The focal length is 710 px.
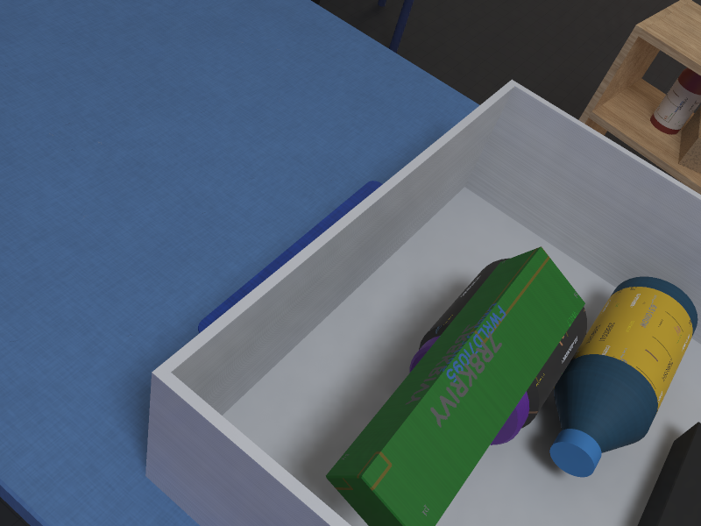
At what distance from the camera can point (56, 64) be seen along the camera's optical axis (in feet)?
2.13

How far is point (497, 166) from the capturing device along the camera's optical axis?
2.099 ft

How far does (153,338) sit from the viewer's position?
49.0 centimetres

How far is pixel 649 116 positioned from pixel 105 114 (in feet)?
4.46

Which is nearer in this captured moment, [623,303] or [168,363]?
[168,363]

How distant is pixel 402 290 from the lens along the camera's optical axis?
570 mm

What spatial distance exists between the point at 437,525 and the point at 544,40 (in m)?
2.51

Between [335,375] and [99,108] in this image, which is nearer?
[335,375]

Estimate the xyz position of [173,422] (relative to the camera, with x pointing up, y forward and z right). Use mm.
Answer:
(-81, 358, -90)

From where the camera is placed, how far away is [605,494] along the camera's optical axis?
49.4cm

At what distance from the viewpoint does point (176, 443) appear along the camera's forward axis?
0.37 meters

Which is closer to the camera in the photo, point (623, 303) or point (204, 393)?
point (204, 393)

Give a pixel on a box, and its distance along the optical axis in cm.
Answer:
(457, 395), 36.7 cm

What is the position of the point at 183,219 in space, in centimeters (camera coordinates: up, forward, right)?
(3.5, 56.7, -13.4)

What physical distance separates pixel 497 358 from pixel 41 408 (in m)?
0.28

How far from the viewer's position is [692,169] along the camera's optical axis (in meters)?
1.51

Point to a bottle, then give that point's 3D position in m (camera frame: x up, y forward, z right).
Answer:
(621, 372), at (-0.074, 0.479, 0.184)

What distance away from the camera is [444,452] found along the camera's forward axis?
35.4 cm

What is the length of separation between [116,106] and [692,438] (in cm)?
54.0
